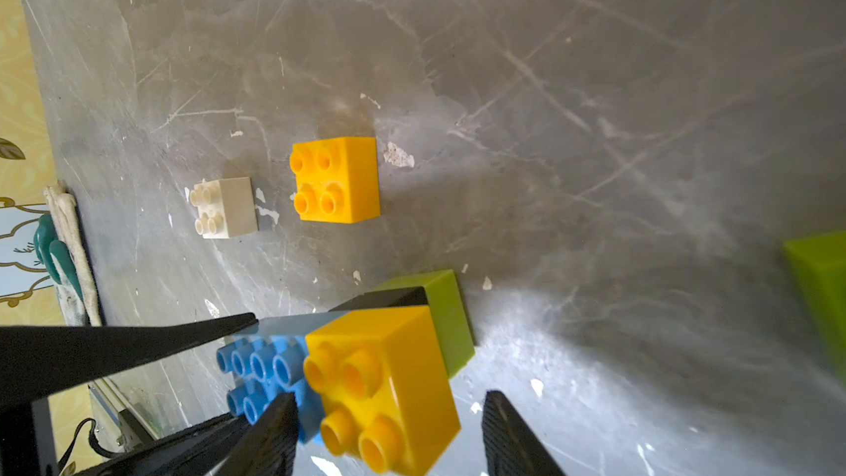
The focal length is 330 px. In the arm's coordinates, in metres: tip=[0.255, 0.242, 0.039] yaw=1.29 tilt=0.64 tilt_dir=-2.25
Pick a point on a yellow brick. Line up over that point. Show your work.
Yellow brick: pixel (399, 422)
Where the gripper would land: (388, 409)
Error right in the picture ~ 0.014 m
Error up in the picture ~ 0.017 m (as if seen from straight overhead; perspective puts the point's pixel below the landing spot)
Picture right, in the arm's axes = (cos(yaw), sin(yaw)) = (cos(1.29), sin(1.29)) = (0.277, 0.961)
Picture up, in the arm's axes = (-sin(yaw), cos(yaw)) = (-0.961, 0.277)
Move = error right * picture right + error up * picture up = 0.014 * (0.277, 0.961) + 0.017 * (-0.961, 0.277) = (-0.012, 0.018) m
Target = tip + move = (0.255, 0.242) + (-0.012, 0.018) = (0.243, 0.260) m
Distance to move = sqrt((-0.012)**2 + 0.018**2) = 0.022 m
Lined up to begin with (within 0.02 m)? 0.022 >= 0.02, so no
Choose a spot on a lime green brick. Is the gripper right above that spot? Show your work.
Lime green brick: pixel (439, 283)
Where the gripper would land: (388, 409)
Error right in the picture ~ 0.001 m
Error up in the picture ~ 0.026 m
Picture right, in the arm's axes = (cos(yaw), sin(yaw)) = (cos(1.29), sin(1.29)) = (0.277, 0.961)
Picture up, in the arm's axes = (-sin(yaw), cos(yaw)) = (-0.961, 0.277)
Move = error right * picture right + error up * picture up = 0.001 * (0.277, 0.961) + 0.026 * (-0.961, 0.277) = (-0.025, 0.008) m
Target = tip + move = (0.255, 0.242) + (-0.025, 0.008) = (0.230, 0.250) m
Distance to move = sqrt((-0.025)**2 + 0.008**2) = 0.026 m
Lined up (within 0.02 m)? 0.026 >= 0.02, so no
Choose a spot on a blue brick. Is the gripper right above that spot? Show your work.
Blue brick: pixel (264, 354)
Where the gripper would land: (388, 409)
Error right in the picture ~ -0.033 m
Error up in the picture ~ 0.012 m
Picture right, in the arm's axes = (cos(yaw), sin(yaw)) = (cos(1.29), sin(1.29)) = (0.277, 0.961)
Picture up, in the arm's axes = (-sin(yaw), cos(yaw)) = (-0.961, 0.277)
Move = error right * picture right + error up * picture up = -0.033 * (0.277, 0.961) + 0.012 * (-0.961, 0.277) = (-0.021, -0.028) m
Target = tip + move = (0.255, 0.242) + (-0.021, -0.028) = (0.234, 0.214) m
Distance to move = sqrt((-0.021)**2 + (-0.028)**2) = 0.035 m
Lined up (within 0.02 m)? 0.035 >= 0.02, so no
